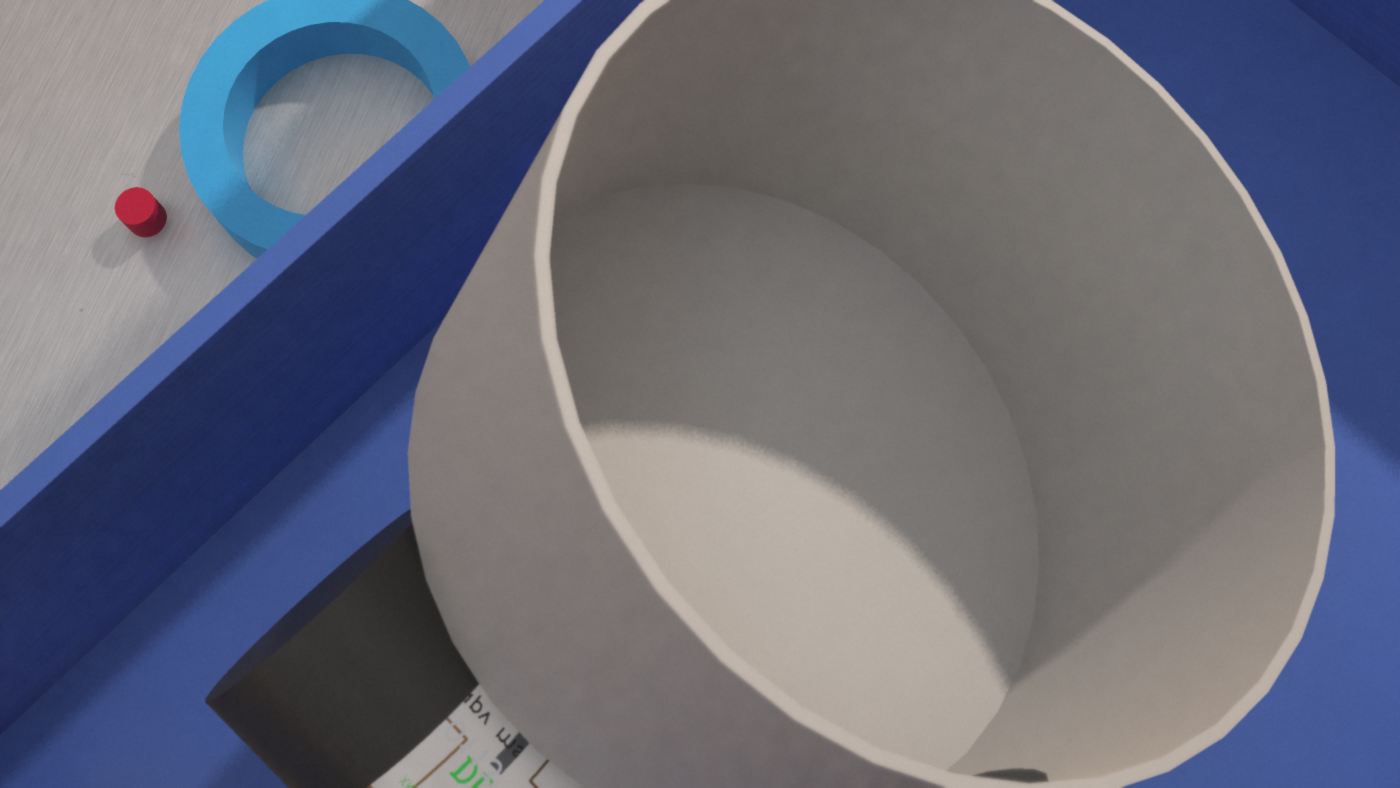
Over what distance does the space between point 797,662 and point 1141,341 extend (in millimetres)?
129

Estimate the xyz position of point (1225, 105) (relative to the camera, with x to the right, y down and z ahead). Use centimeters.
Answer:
(19.5, -10.7, 56.5)

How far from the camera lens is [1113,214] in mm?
411

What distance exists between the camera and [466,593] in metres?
0.356

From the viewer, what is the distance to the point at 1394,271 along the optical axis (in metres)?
0.547

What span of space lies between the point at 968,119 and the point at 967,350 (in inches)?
3.30

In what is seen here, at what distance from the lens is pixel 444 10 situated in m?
0.582

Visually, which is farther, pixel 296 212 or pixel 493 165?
pixel 296 212

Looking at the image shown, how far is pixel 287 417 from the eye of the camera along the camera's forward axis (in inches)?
19.76

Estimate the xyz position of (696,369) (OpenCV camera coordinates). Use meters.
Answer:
(-0.001, -0.007, 0.429)

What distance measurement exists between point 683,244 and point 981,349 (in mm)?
100

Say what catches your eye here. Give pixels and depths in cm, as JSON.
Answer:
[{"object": "cap", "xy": [140, 212], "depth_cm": 54.7}]

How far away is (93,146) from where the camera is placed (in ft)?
1.864

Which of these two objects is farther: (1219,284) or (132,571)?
(132,571)

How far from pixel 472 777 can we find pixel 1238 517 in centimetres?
20.0

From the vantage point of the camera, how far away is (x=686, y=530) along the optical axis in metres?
0.409

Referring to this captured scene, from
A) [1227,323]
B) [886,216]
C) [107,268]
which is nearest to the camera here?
[1227,323]

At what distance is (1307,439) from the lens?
0.365 meters
